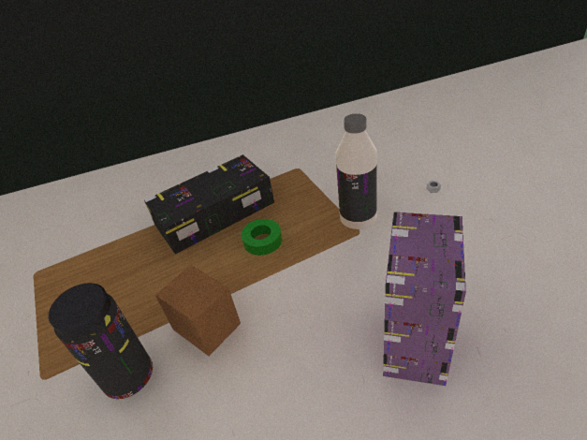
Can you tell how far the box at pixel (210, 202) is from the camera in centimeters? That's 69.4 cm.
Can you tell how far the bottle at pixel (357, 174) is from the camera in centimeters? That's 62.2 cm.
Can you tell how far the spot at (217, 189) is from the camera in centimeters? That's 71.7 cm.
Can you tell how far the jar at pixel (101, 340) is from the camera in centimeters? That's 45.6 cm.
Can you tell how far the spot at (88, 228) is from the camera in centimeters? That's 77.5 cm.
